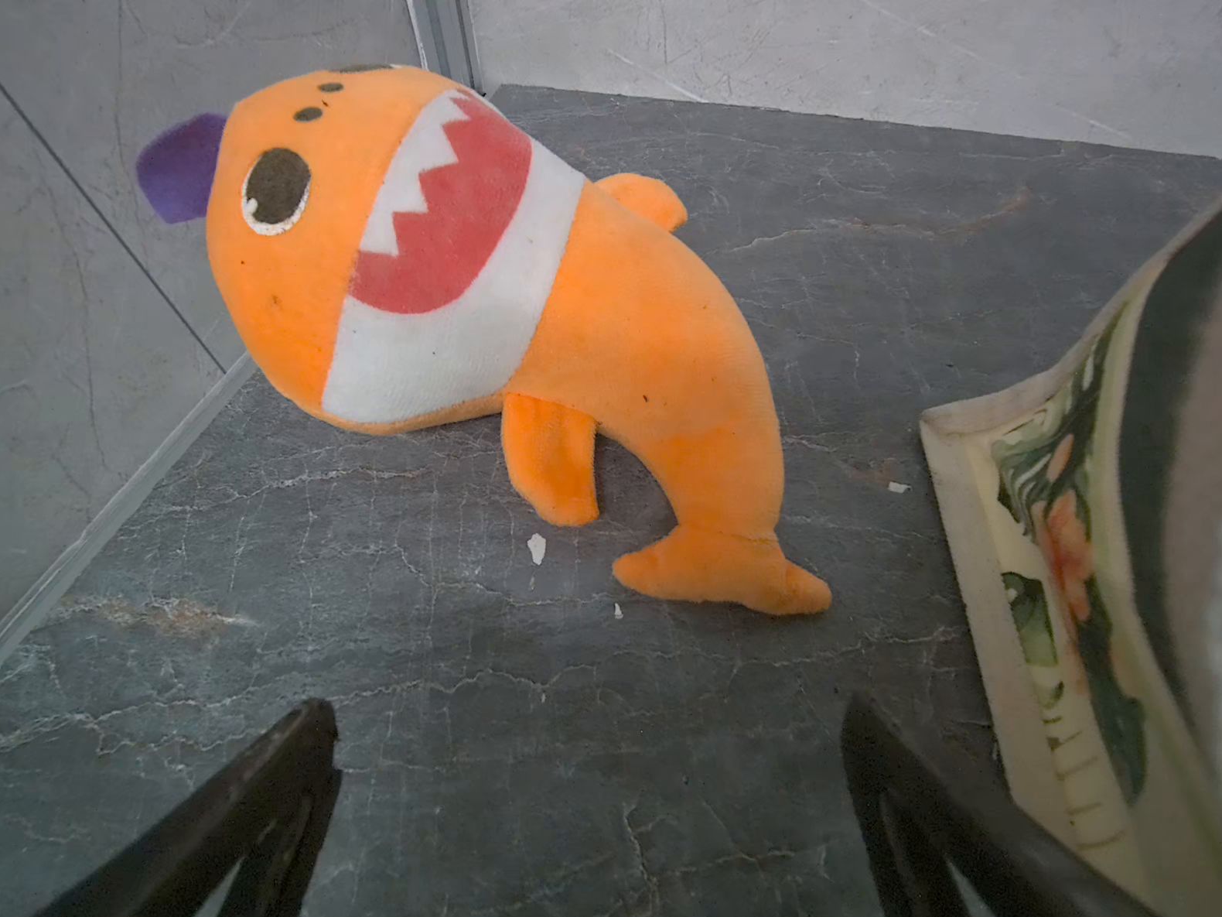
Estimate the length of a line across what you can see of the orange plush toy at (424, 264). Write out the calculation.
Physical size ≈ 20.7 cm
Opposite edges: (175, 129), (782, 458)
Size in pixels = √((782 - 175)² + (458 - 129)²) = 690 px
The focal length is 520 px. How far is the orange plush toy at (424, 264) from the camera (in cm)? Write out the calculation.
Distance = focal length × physical size / size in pixels = 520 × 20.7 / 690 = 15.6 cm
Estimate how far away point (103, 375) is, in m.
0.231
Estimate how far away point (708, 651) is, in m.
0.154
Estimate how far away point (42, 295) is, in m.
0.205
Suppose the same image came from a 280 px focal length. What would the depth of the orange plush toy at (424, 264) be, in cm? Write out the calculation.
Distance = focal length × physical size / size in pixels = 280 × 20.7 / 690 = 8.4 cm
